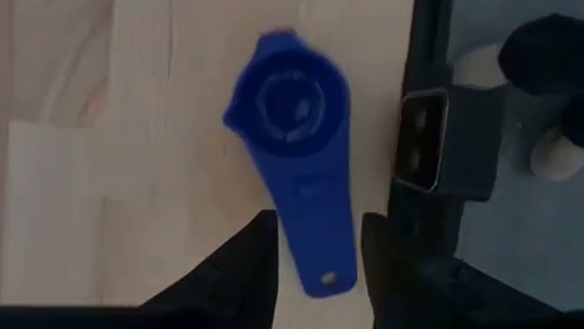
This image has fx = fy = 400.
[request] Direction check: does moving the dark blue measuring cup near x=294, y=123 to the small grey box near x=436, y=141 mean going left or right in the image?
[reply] right
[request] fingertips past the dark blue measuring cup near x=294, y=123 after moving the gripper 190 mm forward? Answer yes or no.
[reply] yes
